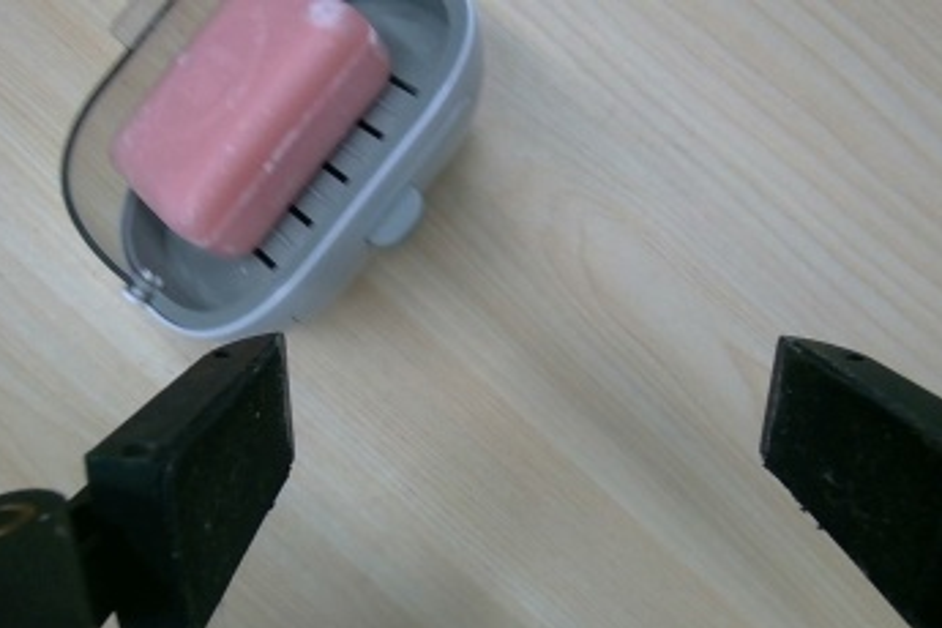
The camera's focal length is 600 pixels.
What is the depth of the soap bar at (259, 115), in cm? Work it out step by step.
True size: about 4.9 cm
Opposite edges: (182, 53), (320, 165)
Size in pixels = sqrt((320 - 182)^2 + (165 - 53)^2) = 178 px
Distance = focal length * true size / size in pixels = 600 * 4.9 / 178 = 16.5 cm
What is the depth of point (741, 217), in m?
0.216
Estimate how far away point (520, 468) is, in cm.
21.5
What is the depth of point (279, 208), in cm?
17.2
